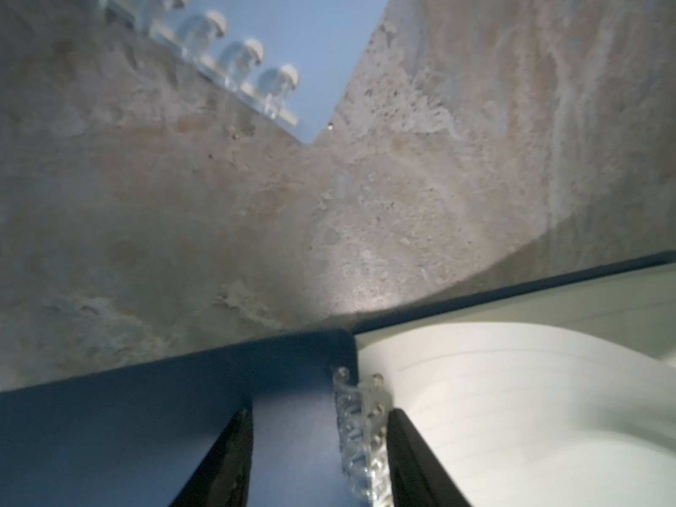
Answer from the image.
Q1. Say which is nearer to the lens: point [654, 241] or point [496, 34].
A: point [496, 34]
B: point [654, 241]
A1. A

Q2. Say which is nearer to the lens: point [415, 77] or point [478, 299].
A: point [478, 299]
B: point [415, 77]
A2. B

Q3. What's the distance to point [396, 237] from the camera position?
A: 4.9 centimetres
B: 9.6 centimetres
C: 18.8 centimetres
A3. B

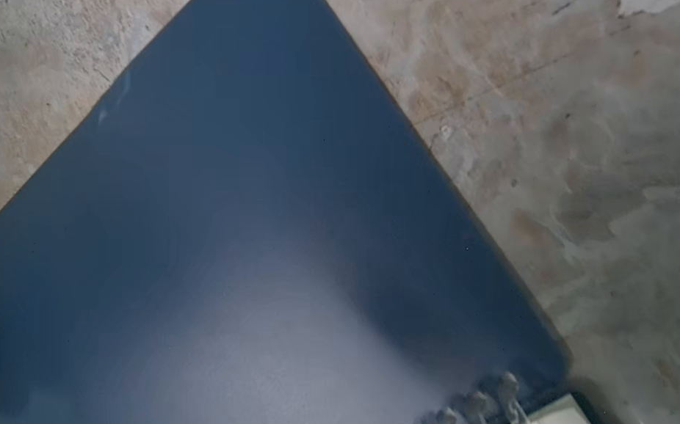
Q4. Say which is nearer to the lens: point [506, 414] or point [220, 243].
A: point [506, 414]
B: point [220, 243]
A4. A

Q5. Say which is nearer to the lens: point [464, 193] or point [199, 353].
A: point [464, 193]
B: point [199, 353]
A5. A

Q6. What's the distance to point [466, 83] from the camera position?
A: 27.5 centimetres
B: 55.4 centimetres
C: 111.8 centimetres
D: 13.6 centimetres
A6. D

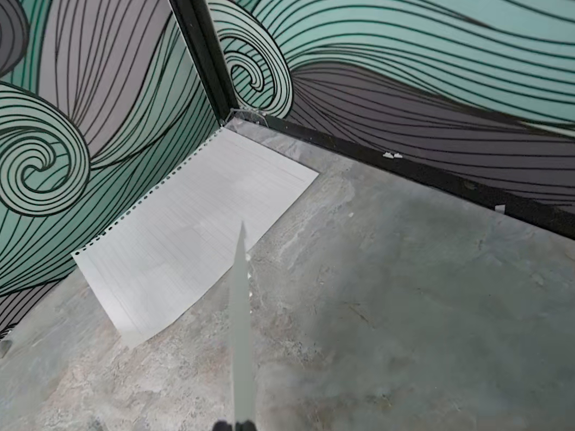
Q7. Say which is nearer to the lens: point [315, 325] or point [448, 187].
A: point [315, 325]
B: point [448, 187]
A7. A

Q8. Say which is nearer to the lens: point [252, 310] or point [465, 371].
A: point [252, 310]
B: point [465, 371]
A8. B

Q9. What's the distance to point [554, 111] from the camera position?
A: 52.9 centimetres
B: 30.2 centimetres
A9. B

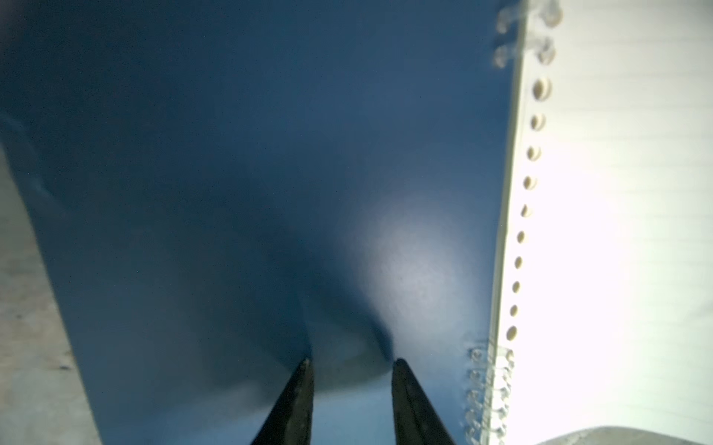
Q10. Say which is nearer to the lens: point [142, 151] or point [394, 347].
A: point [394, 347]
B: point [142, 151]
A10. B

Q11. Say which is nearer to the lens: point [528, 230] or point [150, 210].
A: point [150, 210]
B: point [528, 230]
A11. A

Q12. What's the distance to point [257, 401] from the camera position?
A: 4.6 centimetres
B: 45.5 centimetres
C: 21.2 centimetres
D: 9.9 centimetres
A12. D

